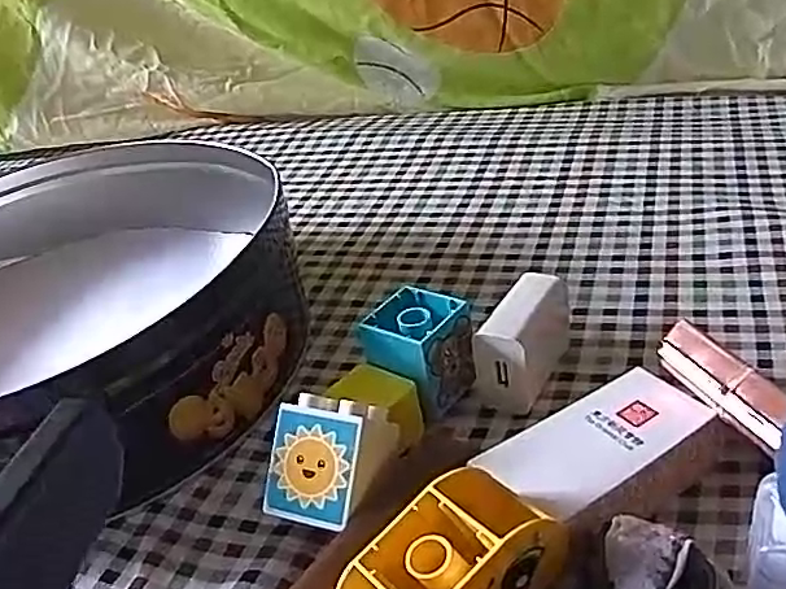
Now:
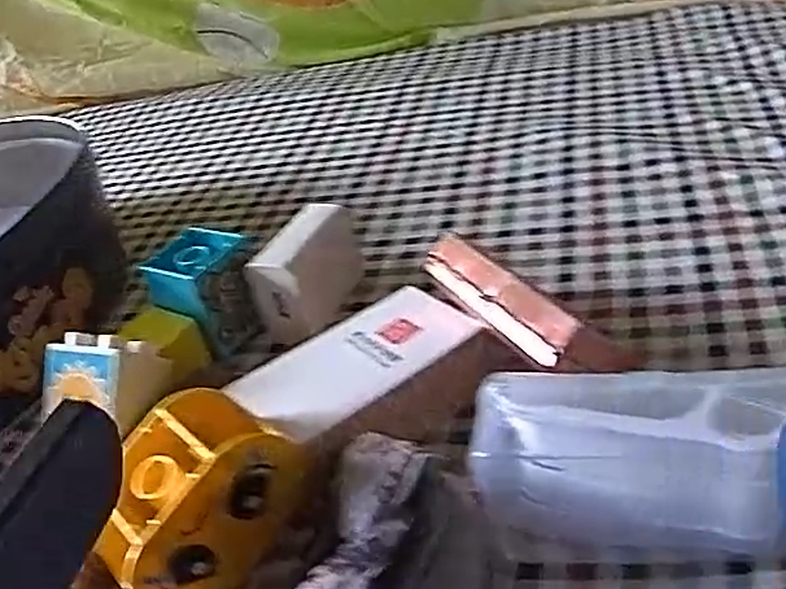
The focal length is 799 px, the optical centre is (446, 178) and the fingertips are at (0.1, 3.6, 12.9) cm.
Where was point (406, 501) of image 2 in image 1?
[675, 585]
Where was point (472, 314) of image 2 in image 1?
[707, 402]
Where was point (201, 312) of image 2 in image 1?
[423, 376]
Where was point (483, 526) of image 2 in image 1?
out of view
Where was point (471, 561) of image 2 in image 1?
out of view
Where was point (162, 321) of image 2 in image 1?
[382, 381]
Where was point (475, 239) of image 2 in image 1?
[671, 316]
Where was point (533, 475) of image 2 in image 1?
[779, 561]
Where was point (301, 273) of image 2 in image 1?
[528, 344]
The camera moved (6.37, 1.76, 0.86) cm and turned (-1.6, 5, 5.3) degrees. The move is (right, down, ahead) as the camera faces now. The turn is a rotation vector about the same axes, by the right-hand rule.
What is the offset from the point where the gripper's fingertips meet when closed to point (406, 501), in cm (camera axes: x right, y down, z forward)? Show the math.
Same point in image 1: (675, 585)
Lens distortion: too large to triangulate
Depth by eye ≈ 18.4 cm
Right of the camera ≈ -1.0 cm
Down from the camera ≈ 7.9 cm
Offset = (right, down, depth) - fingertips = (-1.0, 7.9, 18.4) - (0.1, 3.6, 12.9) = (-1.1, 4.3, 5.5) cm
Between the fingers? no
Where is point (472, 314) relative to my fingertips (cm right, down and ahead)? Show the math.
Same point in image 1: (707, 402)
Lens distortion: too large to triangulate
Depth by eye ≈ 25.2 cm
Right of the camera = (x - centre x) * depth / focal length = (472 - 446) * 25.2 / 799 = 0.8 cm
Down from the camera = (y - centre y) * depth / focal length = (314 - 178) * 25.2 / 799 = 4.3 cm
Offset = (right, down, depth) - fingertips = (0.8, 4.3, 25.2) - (0.1, 3.6, 12.9) = (0.7, 0.7, 12.3) cm
Between the fingers? no
